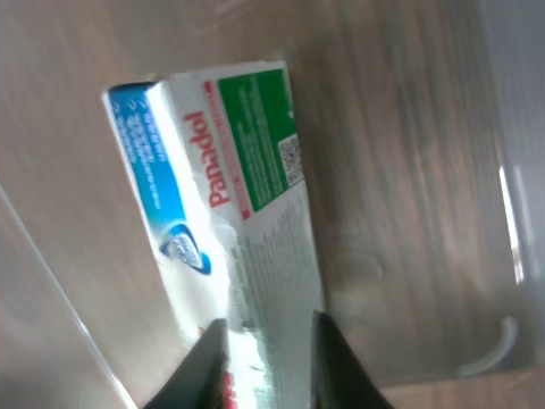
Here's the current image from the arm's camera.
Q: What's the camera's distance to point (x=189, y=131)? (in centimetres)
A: 8.2 centimetres
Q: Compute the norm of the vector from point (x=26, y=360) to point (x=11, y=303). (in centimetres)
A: 4.0 centimetres
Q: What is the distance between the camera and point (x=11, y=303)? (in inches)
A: 7.6 inches
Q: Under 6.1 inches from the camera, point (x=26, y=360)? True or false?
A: false
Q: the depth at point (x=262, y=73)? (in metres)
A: 0.102 metres
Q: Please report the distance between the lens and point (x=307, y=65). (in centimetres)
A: 12.4 centimetres
